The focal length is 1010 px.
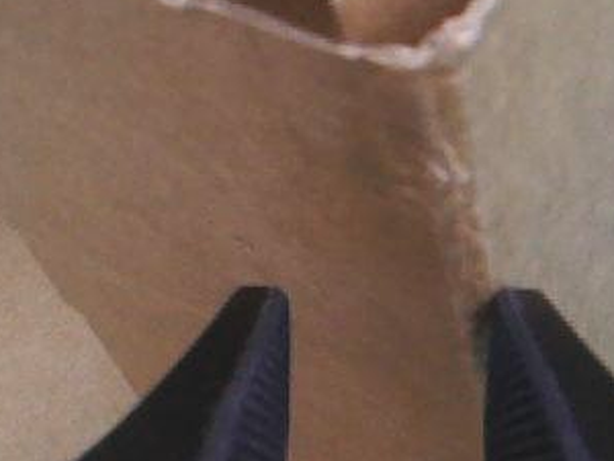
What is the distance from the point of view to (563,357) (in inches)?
3.97

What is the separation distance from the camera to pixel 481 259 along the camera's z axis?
4.61 inches

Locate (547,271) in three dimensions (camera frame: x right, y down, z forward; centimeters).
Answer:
(3.3, 0.6, 13.7)

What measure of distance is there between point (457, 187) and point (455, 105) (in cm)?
1.3

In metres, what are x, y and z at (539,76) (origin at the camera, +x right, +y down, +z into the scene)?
(0.025, -0.016, 0.106)

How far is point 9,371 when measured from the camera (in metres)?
0.336

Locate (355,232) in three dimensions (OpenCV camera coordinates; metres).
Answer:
(0.006, 0.000, 0.124)

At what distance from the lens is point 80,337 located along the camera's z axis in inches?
12.95

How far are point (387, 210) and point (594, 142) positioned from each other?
32 millimetres

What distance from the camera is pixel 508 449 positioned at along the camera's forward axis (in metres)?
0.108

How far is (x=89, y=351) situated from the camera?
0.327m

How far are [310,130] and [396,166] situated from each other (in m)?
0.011

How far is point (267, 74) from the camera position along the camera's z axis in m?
0.107

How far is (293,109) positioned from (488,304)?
3.6 cm

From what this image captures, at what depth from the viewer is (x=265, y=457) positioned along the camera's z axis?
0.352 feet

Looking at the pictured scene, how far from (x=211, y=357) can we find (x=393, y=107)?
30mm

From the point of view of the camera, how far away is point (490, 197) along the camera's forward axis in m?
0.110
